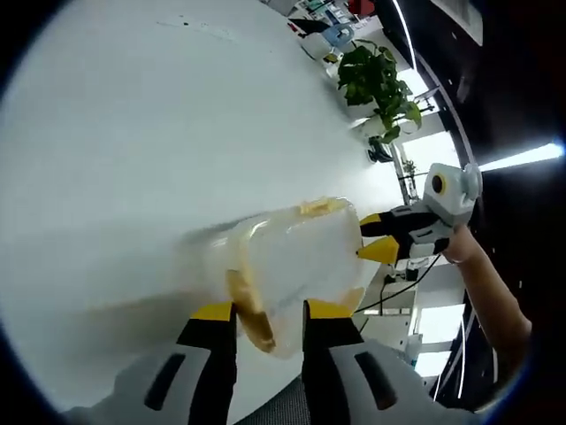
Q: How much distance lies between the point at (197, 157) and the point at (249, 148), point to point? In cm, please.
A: 6.9
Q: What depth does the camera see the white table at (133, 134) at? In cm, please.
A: 11.4
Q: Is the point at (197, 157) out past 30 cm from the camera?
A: nope
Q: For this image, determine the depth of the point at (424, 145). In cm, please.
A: 317.3
